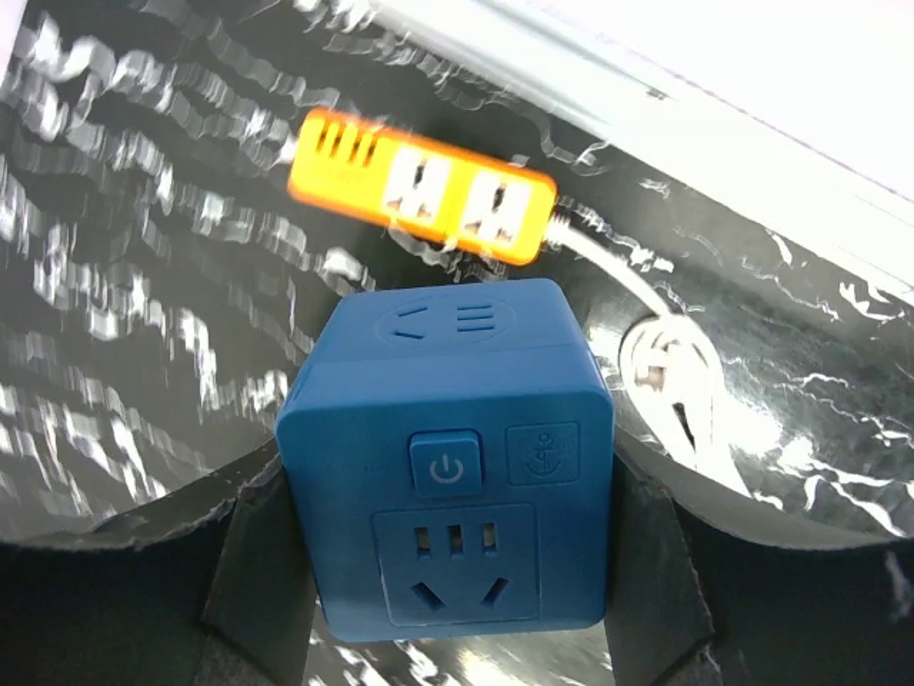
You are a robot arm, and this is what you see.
How wide is the blue cube where the fingers would close on it? No need to be exact.
That'd be about 2 inches.
How wide is the orange power strip where the fingers would close on it? No need to be exact.
That'd be about 2 inches.
Looking at this picture, how long is the orange power strip? No need to be exact.
It's 6 inches long.
I need to know which of the orange power strip and the blue cube is farther from the camera.
That would be the orange power strip.
